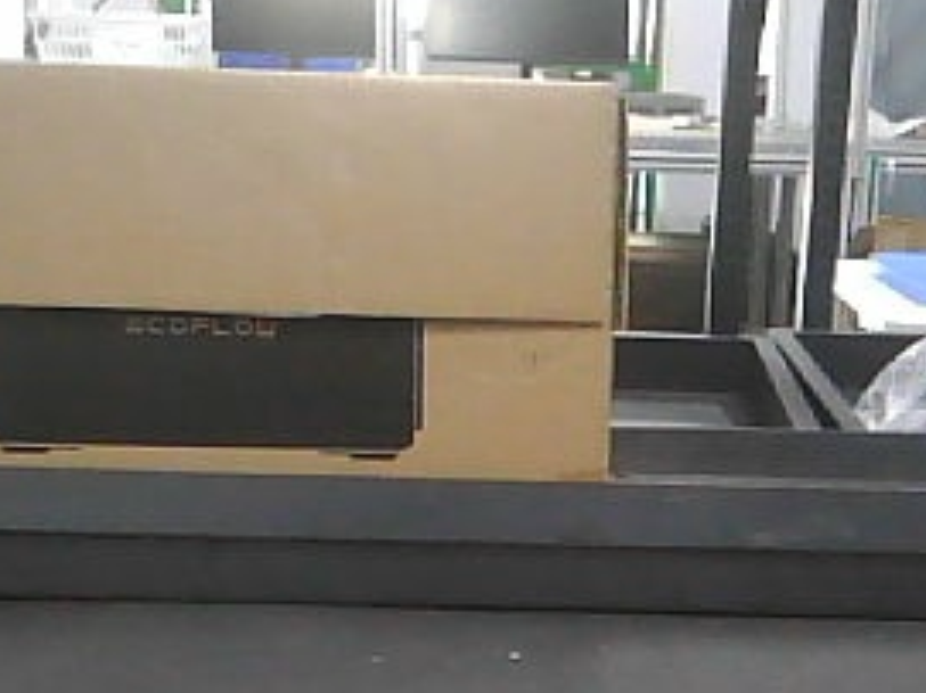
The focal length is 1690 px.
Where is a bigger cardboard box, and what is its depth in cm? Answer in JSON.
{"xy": [29, 264], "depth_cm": 93.4}
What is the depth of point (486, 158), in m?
0.926
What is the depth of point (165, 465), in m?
0.968
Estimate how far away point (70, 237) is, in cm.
93.1
